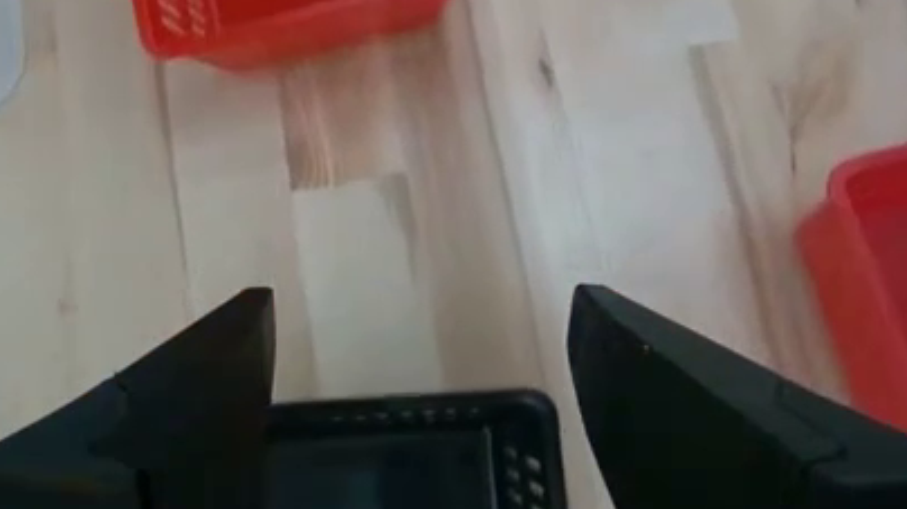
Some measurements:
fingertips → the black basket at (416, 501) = 16.5 cm
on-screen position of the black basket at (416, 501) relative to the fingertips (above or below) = below
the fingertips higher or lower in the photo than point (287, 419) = higher
